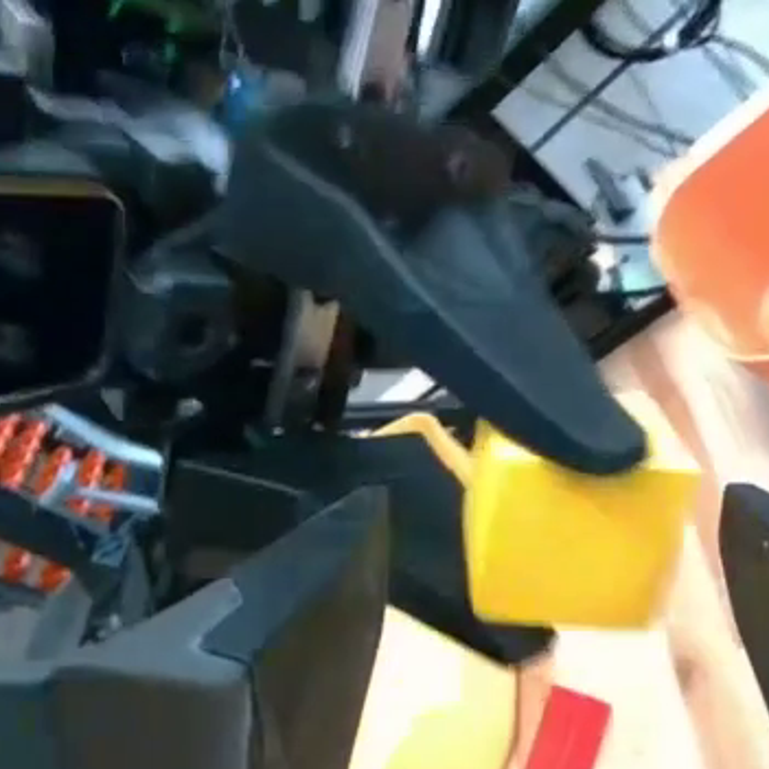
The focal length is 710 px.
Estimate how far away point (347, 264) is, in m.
0.120
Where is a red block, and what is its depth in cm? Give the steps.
Location: (572, 726)
Edge pixels: (538, 733), (596, 752)
Apparent size = sqrt((596 - 538)^2 + (752 - 733)^2) = 61 px
Real size: about 3.8 cm
Distance = focal length * real size / apparent size = 710 * 3.8 / 61 = 44.2 cm
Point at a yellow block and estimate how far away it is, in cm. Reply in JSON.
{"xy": [572, 535], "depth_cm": 10.9}
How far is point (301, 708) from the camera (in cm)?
7.0
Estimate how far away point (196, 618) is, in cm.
6.5
